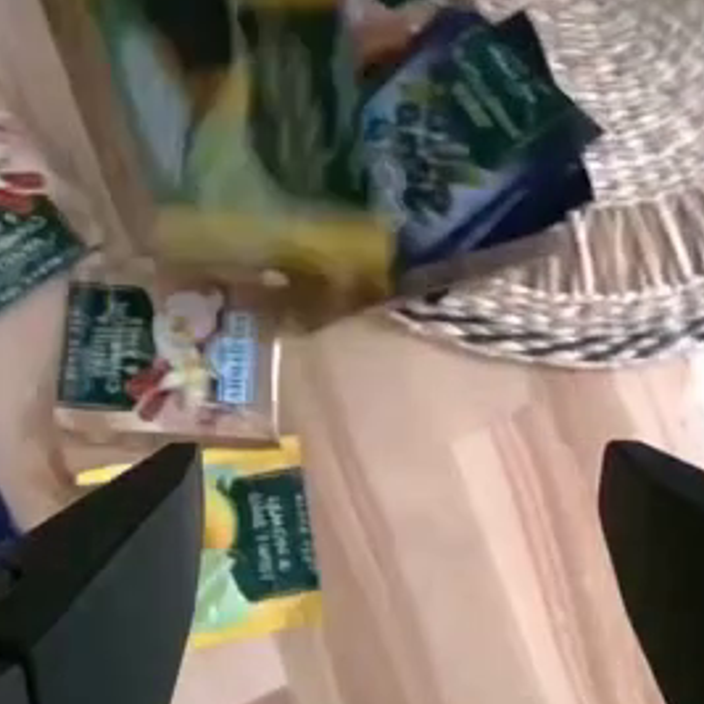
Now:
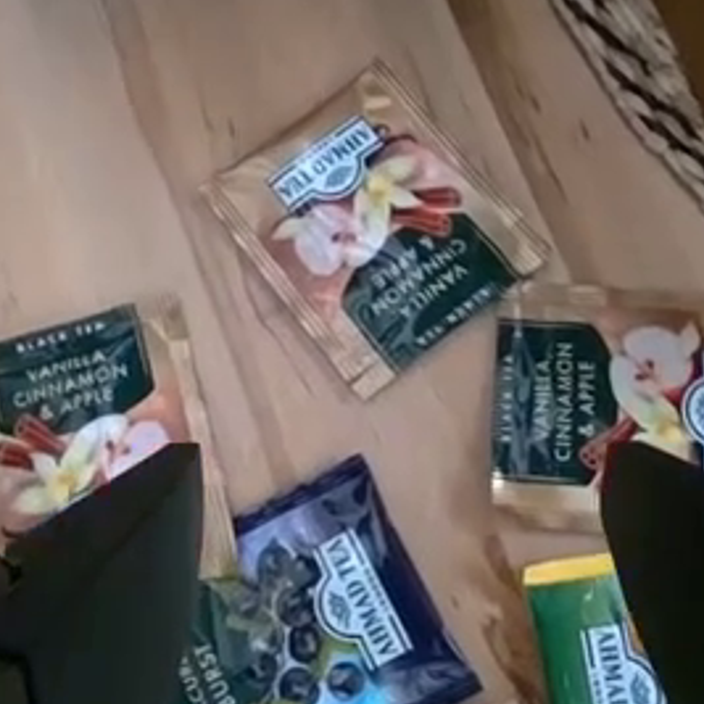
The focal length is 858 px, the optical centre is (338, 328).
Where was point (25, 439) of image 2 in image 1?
out of view
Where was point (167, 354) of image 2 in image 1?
out of view
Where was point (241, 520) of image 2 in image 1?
out of view
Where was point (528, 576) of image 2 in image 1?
[80, 478]
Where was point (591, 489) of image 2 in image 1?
[134, 414]
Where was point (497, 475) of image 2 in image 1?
[59, 404]
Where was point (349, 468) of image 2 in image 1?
out of view
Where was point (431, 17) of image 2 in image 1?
[26, 22]
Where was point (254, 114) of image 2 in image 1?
out of view
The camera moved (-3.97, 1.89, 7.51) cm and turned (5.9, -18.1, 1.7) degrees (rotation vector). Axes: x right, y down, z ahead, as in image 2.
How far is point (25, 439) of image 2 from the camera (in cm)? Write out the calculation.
Same point in image 1: out of view, so can't triangulate
Depth ≈ 22.4 cm
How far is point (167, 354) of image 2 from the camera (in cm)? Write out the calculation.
Same point in image 1: out of view, so can't triangulate
Depth ≈ 23.1 cm
